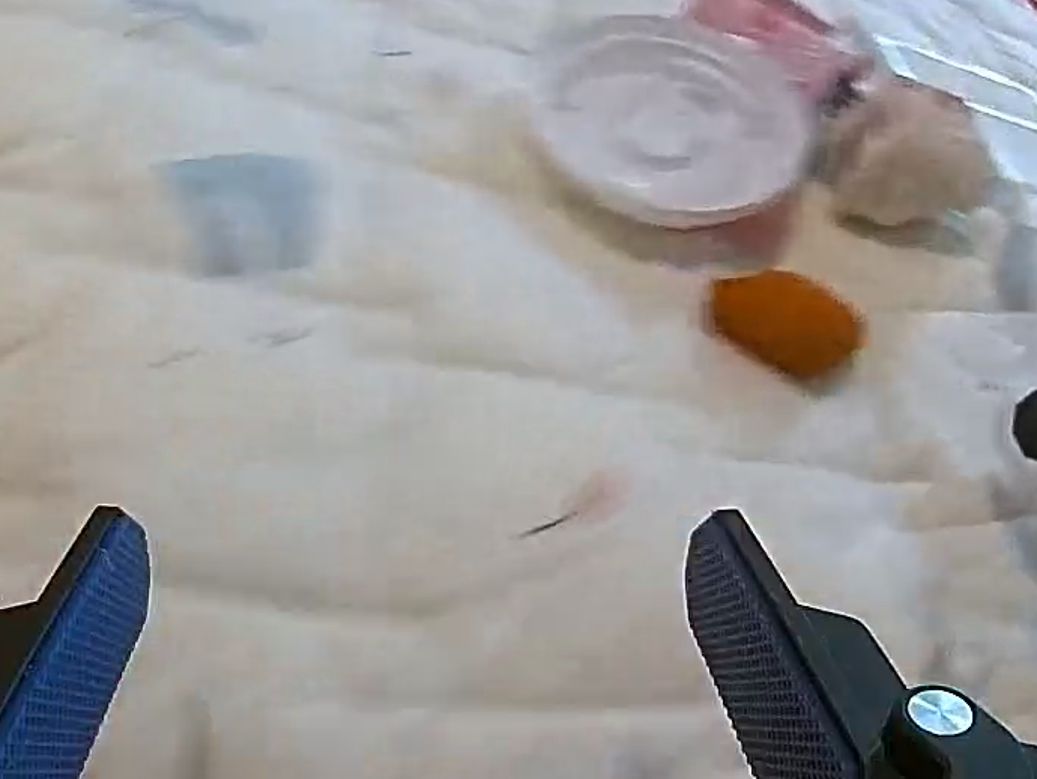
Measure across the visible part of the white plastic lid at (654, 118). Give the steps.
True size ≈ 9.2 cm
Endpoints: (539, 90), (809, 157)
Apparent size = sqrt((809 - 539)^2 + (157 - 90)^2) = 278 px
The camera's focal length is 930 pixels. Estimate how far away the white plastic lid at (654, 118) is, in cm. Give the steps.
Distance from the camera = focal length * true size / apparent size = 930 * 9.2 / 278 = 30.8 cm
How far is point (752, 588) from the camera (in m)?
0.095
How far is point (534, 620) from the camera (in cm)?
17.4
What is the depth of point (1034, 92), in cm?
43.0
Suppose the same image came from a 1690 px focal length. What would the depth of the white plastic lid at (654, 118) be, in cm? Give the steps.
Distance from the camera = focal length * true size / apparent size = 1690 * 9.2 / 278 = 55.9 cm
